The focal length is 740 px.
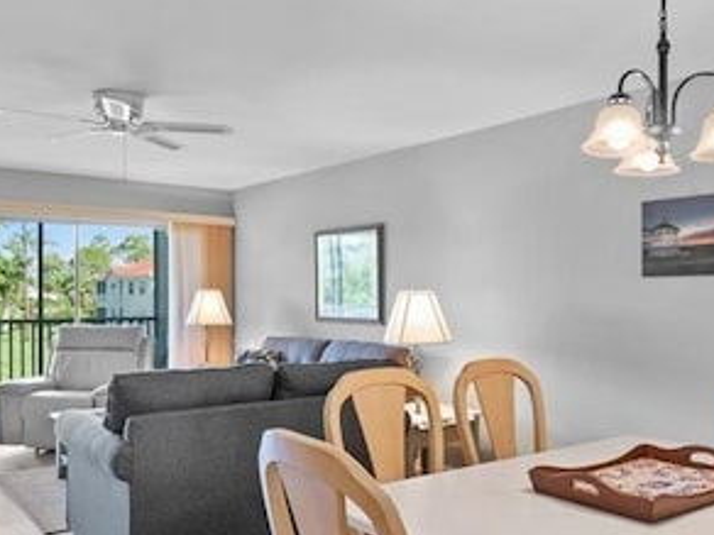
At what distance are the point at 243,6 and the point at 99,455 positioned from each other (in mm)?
1917

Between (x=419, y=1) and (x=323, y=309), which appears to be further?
(x=323, y=309)

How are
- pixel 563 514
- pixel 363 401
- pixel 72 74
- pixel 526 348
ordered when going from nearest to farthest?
pixel 563 514
pixel 363 401
pixel 72 74
pixel 526 348

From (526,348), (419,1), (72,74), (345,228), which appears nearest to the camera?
(419,1)

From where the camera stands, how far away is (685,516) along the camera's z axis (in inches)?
66.2

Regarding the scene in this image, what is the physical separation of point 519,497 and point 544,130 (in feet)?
9.80

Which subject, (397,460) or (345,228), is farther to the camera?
(345,228)

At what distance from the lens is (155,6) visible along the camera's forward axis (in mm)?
2882

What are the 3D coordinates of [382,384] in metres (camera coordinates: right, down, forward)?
(0.09, 0.38, 2.40)

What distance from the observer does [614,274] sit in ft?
13.1

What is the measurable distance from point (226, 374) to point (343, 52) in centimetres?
155

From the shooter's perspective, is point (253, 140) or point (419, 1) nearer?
point (419, 1)

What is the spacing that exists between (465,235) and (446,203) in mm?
308

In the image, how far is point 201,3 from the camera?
113 inches

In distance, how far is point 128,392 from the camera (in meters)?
3.08

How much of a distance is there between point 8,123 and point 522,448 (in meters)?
3.75

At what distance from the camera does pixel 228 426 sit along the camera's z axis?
10.5ft

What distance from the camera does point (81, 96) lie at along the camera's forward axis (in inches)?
163

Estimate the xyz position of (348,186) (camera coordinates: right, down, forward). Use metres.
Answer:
(-0.06, -0.65, 6.10)

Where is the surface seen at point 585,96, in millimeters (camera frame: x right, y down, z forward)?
(1257, -931, 4057)

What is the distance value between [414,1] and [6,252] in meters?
5.27

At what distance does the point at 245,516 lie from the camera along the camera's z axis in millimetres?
3250

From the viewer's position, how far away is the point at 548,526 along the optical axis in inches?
64.2
